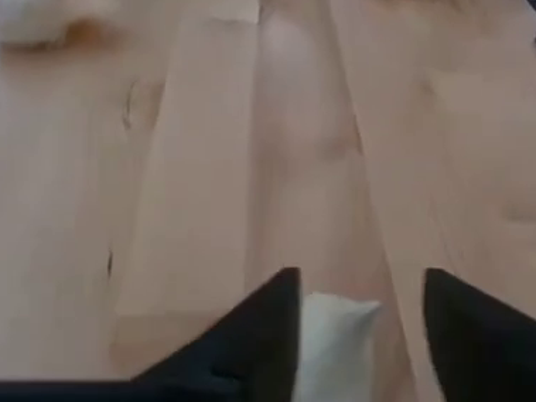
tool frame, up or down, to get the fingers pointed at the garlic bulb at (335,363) down
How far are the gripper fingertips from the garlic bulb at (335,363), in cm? 4.2 centimetres
